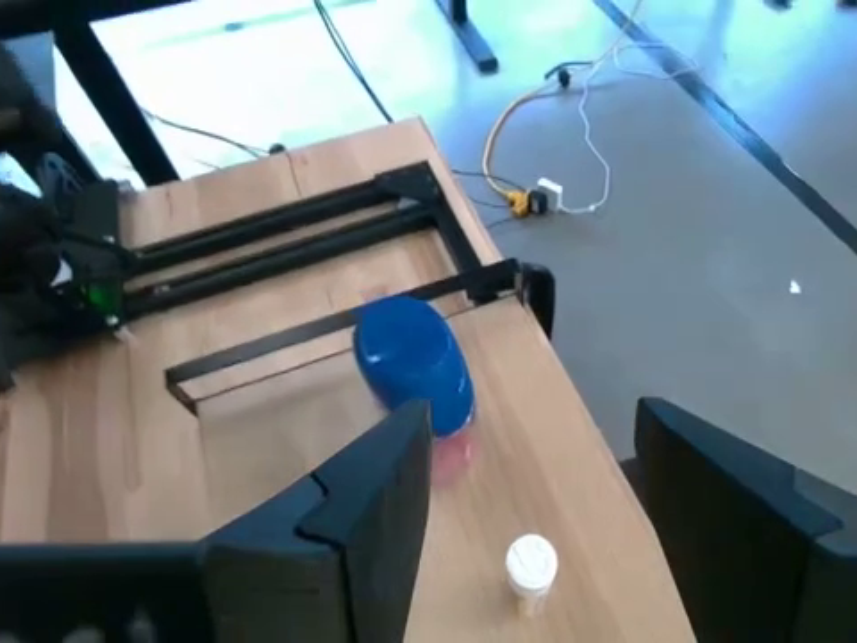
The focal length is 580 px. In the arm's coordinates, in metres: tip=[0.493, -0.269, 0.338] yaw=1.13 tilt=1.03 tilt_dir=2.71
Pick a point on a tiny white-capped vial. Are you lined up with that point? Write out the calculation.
Tiny white-capped vial: pixel (531, 561)
Going straight down, the gripper lands at: (526, 580)
Error right in the picture ≈ 0.002 m
Error up in the picture ≈ 0.007 m
Picture right, in the arm's axes = (cos(yaw), sin(yaw)) = (cos(1.13), sin(1.13)) = (0.427, 0.904)
Picture up, in the arm's axes = (-sin(yaw), cos(yaw)) = (-0.904, 0.427)
Move = error right × picture right + error up × picture up = 0.002 × (0.427, 0.904) + 0.007 × (-0.904, 0.427) = (-0.005, 0.005) m
Target = tip + move = (0.493, -0.269) + (-0.005, 0.005) = (0.488, -0.264) m
Length of the move = √((-0.005)² + 0.005²) = 0.007 m
Lined up (within 0.02 m)? 0.007 < 0.02, so yes
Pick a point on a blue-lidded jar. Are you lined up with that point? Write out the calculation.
Blue-lidded jar: pixel (407, 350)
Going straight down, the gripper lands at: (526, 580)
Error right in the picture ≈ -0.044 m
Error up in the picture ≈ 0.082 m
Picture right, in the arm's axes = (cos(yaw), sin(yaw)) = (cos(1.13), sin(1.13)) = (0.427, 0.904)
Picture up, in the arm's axes = (-sin(yaw), cos(yaw)) = (-0.904, 0.427)
Move = error right × picture right + error up × picture up = -0.044 × (0.427, 0.904) + 0.082 × (-0.904, 0.427) = (-0.093, -0.005) m
Target = tip + move = (0.493, -0.269) + (-0.093, -0.005) = (0.400, -0.274) m
Length of the move = √((-0.093)² + (-0.005)²) = 0.093 m
Lined up (within 0.02 m)? 0.093 ≥ 0.02, so no
